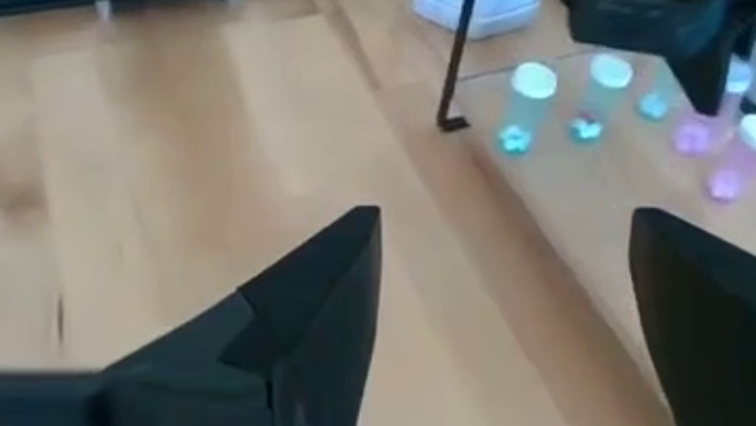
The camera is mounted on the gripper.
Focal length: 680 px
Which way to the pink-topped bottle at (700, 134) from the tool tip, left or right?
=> right
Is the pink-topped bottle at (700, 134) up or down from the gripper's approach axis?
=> down
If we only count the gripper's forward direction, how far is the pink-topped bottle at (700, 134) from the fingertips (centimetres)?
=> 27.9
